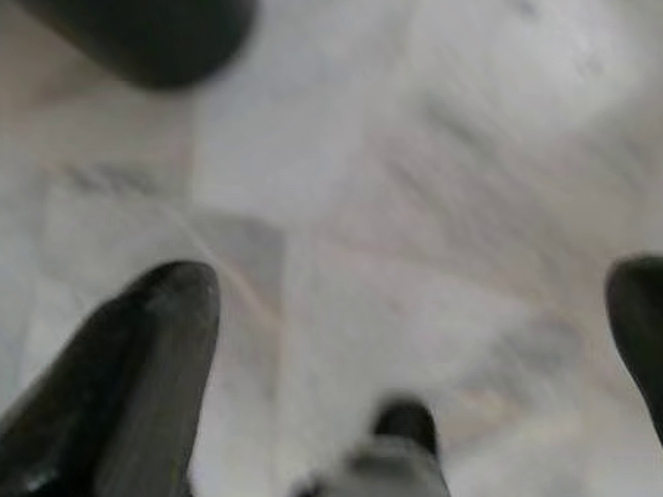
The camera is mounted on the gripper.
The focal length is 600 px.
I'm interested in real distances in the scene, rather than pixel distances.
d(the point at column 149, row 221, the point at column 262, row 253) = 0.162 m
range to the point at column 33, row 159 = 0.815 m
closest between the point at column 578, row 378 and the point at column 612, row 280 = the point at column 612, row 280
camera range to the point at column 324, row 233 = 0.682 m
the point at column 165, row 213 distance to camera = 0.743 m
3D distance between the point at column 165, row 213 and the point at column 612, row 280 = 0.693 m
